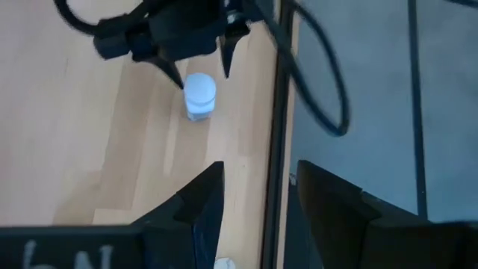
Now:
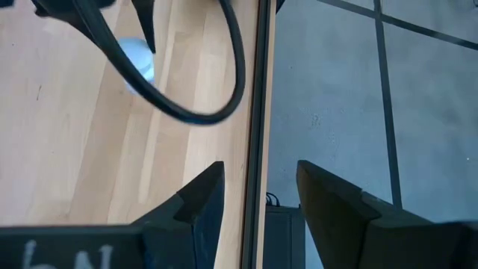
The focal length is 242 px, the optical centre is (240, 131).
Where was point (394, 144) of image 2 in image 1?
[420, 121]
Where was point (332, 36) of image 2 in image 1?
[356, 7]
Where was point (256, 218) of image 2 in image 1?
[280, 192]
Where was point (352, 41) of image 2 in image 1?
[378, 11]
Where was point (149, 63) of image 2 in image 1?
hidden
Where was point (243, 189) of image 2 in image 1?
[267, 163]
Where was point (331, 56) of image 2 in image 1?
[354, 28]
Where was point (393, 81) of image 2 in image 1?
[422, 54]
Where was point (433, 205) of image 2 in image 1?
[460, 185]
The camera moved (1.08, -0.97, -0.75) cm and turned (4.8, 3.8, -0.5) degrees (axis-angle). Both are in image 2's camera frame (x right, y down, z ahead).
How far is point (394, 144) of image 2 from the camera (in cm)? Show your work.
Same point in image 1: (420, 121)
Lens distortion: small
Corrected for the turn = (420, 121) rotated by (-4.8, -3.8, 0.5) degrees = (396, 143)
Parallax in x = 396 - 394 = 2 px, too small to triangulate
Depth ≈ 153.8 cm
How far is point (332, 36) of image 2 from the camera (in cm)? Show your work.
Same point in image 1: (356, 7)
Lens distortion: small
Corrected for the turn = (356, 7) rotated by (-4.8, -3.8, 0.5) degrees = (334, 36)
Parallax in x = 334 - 332 = 2 px, too small to triangulate
Depth ≈ 159.6 cm
